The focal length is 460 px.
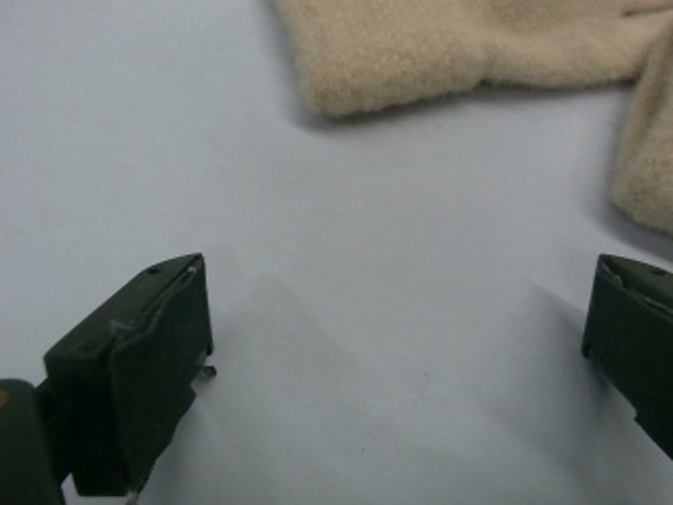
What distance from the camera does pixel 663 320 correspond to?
2.59 inches

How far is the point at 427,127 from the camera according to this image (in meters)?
0.13

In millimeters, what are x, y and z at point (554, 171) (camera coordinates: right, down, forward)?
(60, -22, 122)

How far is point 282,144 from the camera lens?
13.0cm

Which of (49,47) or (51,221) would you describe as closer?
(51,221)

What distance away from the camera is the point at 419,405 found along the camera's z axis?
96 millimetres

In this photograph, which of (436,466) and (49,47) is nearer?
(436,466)

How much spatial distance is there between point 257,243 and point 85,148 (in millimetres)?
61

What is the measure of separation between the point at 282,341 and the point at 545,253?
0.221 ft

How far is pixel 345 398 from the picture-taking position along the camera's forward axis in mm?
97

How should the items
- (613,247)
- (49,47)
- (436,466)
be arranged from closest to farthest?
1. (436,466)
2. (613,247)
3. (49,47)

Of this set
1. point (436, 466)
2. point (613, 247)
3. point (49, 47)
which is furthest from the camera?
point (49, 47)

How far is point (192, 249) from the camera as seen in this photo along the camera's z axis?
0.12 meters

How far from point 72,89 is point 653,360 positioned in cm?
16.5

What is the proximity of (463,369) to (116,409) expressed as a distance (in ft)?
0.22

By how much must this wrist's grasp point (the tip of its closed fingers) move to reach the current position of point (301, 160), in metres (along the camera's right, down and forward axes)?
(-0.024, -0.032, 0.015)

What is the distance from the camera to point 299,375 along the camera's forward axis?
10.0cm

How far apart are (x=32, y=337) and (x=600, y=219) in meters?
0.14

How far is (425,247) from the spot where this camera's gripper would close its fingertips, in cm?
1.1

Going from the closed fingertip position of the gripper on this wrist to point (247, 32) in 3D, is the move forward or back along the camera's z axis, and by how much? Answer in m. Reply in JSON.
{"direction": "forward", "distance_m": 0.042}

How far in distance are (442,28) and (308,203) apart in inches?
2.45

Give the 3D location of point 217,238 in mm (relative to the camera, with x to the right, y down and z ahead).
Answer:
(-30, -3, 117)

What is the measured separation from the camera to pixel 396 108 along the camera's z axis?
135mm

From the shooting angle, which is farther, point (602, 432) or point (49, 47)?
point (49, 47)

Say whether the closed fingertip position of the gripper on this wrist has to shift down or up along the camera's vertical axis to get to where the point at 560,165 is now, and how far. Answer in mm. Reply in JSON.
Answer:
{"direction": "up", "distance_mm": 31}

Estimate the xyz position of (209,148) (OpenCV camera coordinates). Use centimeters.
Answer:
(-3.6, -2.9, 13.1)

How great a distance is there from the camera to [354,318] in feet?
0.35
